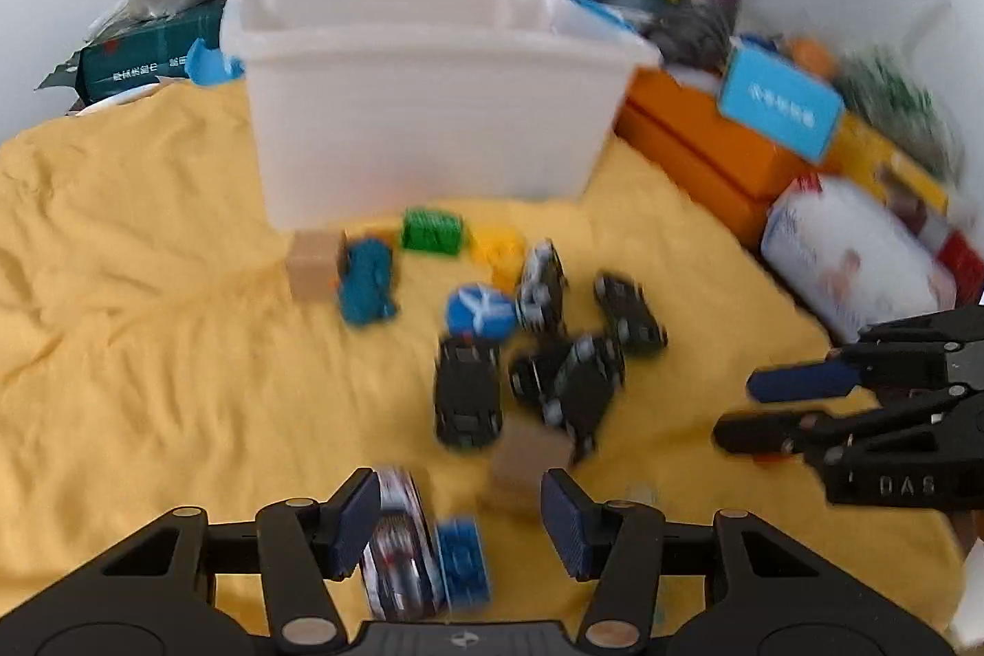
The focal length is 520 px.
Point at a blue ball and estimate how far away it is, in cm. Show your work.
Pixel: (481, 309)
Endpoints: (447, 307), (516, 316)
Size in pixels = sqrt((516 - 447)**2 + (316 - 307)**2) = 70 px
Real size ~ 3.7 cm
Distance from the camera = focal length * real size / size in pixels = 520 * 3.7 / 70 = 27.5 cm
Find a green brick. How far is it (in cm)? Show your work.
Pixel: (432, 230)
Endpoints: (401, 228), (467, 237)
Size in pixels = sqrt((467 - 401)**2 + (237 - 228)**2) = 67 px
Real size ~ 4.0 cm
Distance from the camera = focal length * real size / size in pixels = 520 * 4.0 / 67 = 31.0 cm
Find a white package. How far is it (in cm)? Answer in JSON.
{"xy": [852, 261], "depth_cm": 29.6}
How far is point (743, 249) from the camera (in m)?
0.349
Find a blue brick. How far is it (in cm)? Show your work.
Pixel: (461, 555)
Endpoints: (440, 567), (485, 559)
Size in pixels = sqrt((485 - 440)**2 + (567 - 559)**2) = 46 px
Real size ~ 1.6 cm
Distance from the camera = focal length * real size / size in pixels = 520 * 1.6 / 46 = 18.1 cm
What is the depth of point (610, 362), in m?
0.241
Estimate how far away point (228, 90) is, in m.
0.389
